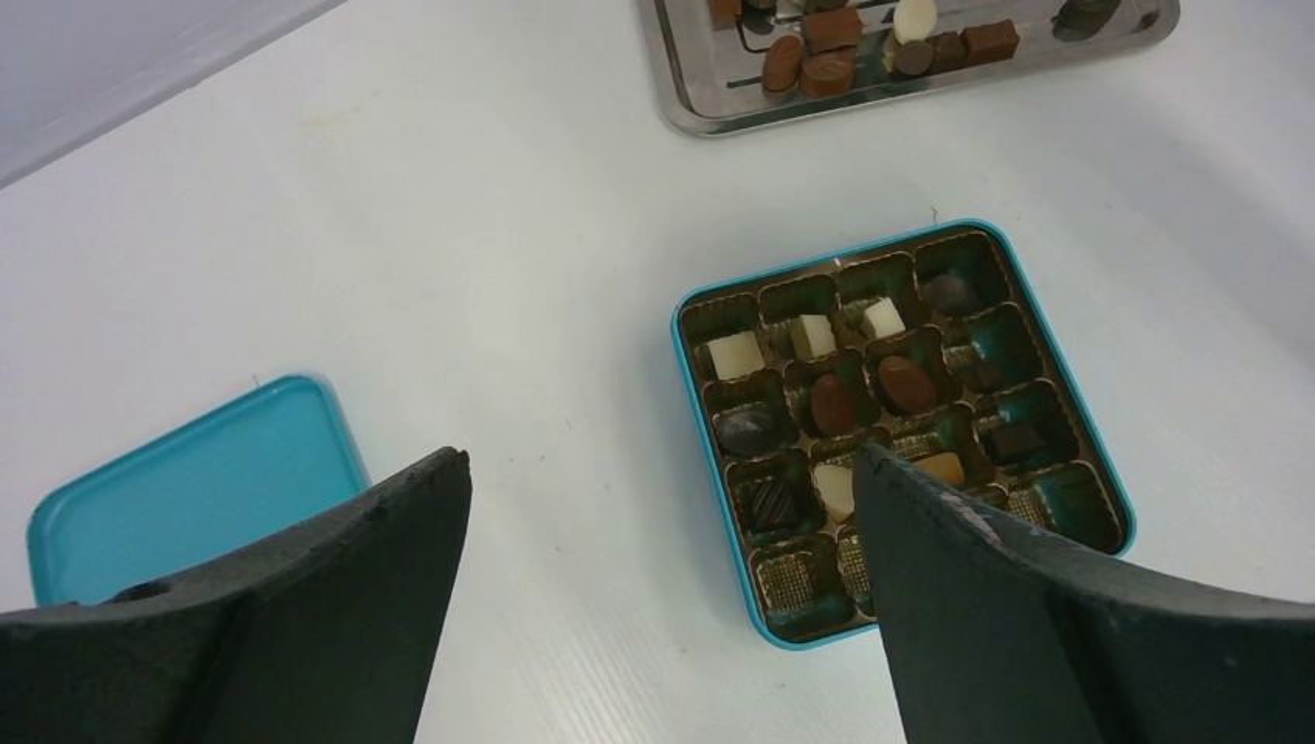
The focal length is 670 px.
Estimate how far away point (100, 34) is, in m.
0.442
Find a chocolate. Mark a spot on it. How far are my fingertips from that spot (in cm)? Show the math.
Where the fingertips would meet: pixel (658, 458), depth ≈ 14.9 cm
Chocolate: pixel (906, 383), depth ≈ 36.0 cm
Forward = object depth - fingertip depth = 36.0 - 14.9 = 21.1 cm
Right of the fingertips ≈ 13.0 cm
Down from the fingertips ≈ -1.3 cm
Distance = sqrt(forward^2 + right^2 + down^2) = sqrt(21.1^2 + 13.0^2 + (-1.3)^2) = 24.8 cm
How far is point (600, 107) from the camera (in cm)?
45.5
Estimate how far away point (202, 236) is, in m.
0.445
